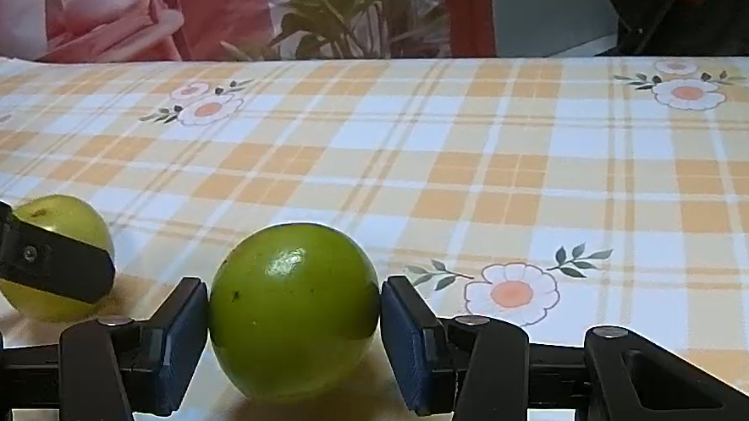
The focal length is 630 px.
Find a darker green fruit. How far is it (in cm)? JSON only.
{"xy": [294, 308], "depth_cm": 13.0}
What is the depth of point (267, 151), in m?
0.31
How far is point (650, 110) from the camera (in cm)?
26.4
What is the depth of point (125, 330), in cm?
10.0
